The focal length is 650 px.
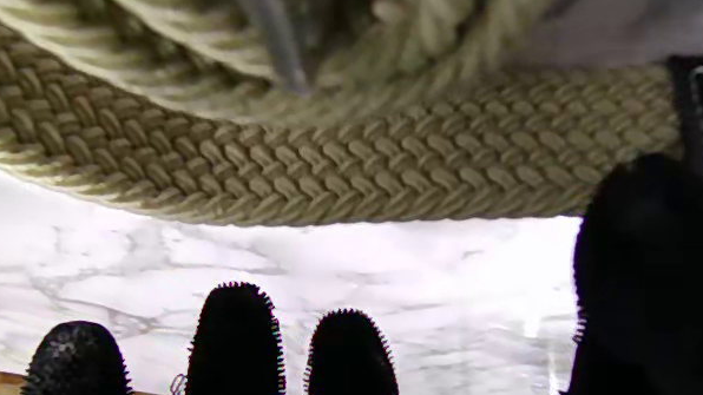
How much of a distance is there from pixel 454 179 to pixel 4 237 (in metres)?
0.169

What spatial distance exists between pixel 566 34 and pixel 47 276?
0.216 meters

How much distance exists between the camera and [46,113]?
0.336 feet

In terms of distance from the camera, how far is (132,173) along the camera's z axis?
0.109 metres

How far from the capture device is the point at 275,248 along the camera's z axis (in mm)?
211

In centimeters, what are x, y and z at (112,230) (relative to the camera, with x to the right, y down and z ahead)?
(-7.5, 1.1, 20.4)

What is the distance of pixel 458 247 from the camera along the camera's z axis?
20.4cm

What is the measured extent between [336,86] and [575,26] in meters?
0.049

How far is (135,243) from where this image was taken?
21.2cm

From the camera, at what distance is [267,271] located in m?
0.235

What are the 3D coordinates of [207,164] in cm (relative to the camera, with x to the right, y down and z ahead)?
(-2.5, -0.5, 11.3)

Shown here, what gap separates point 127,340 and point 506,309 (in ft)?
0.687

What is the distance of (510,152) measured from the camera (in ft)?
0.345

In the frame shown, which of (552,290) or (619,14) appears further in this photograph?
(552,290)

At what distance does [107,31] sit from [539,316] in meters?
0.234

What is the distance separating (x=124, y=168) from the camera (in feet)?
0.356

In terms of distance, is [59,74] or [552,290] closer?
[59,74]

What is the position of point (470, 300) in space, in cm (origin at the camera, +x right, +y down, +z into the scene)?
(4.8, 4.2, 25.5)

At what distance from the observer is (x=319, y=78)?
0.273 ft
